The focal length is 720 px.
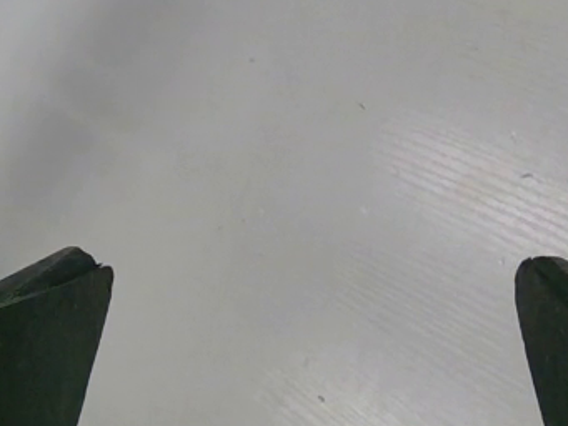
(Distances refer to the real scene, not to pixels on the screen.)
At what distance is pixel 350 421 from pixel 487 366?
0.265 ft

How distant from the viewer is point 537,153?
0.369m

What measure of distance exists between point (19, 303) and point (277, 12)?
39.1 cm

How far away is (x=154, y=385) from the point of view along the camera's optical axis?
462 millimetres

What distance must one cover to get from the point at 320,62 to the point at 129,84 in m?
0.157

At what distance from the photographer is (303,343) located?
41.5 centimetres

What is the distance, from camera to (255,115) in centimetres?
46.4

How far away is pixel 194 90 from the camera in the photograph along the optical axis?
49.4 cm

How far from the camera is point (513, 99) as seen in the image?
380mm

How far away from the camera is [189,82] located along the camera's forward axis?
49.9cm

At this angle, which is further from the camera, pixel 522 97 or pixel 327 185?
pixel 327 185

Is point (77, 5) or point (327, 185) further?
point (77, 5)

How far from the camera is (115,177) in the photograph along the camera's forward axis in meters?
0.514

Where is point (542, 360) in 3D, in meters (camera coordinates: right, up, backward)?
(0.048, -0.027, -0.132)

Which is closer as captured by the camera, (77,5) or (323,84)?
(323,84)

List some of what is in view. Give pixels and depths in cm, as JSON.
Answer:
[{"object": "white table", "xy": [453, 29], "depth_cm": 40.6}]

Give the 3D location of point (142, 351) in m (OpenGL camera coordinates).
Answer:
(-0.090, -0.089, -0.471)

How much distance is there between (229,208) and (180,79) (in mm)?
107
